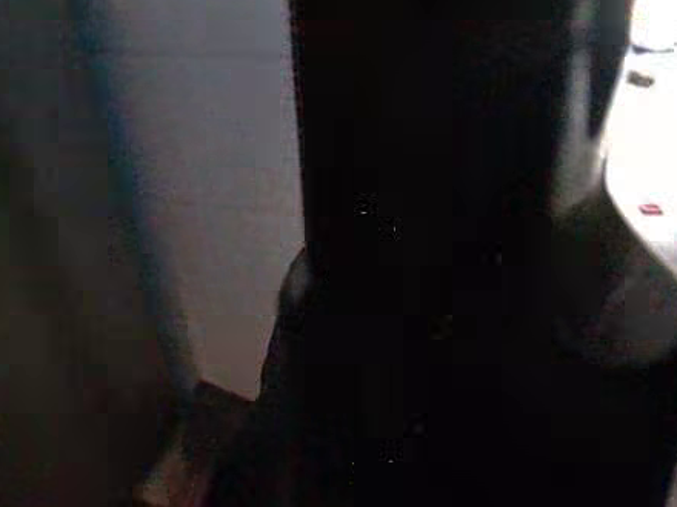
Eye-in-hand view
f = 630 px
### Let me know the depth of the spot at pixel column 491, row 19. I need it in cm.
It's about 5.4 centimeters away.

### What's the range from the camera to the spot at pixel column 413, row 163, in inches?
Close to 2.2 inches.

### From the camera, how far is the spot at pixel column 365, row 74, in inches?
That's 2.2 inches.

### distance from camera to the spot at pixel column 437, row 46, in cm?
5.5 centimeters.

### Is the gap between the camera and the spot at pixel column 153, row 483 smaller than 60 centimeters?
no

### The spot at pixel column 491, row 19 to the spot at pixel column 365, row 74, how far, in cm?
Somewhere around 1.2 centimeters.

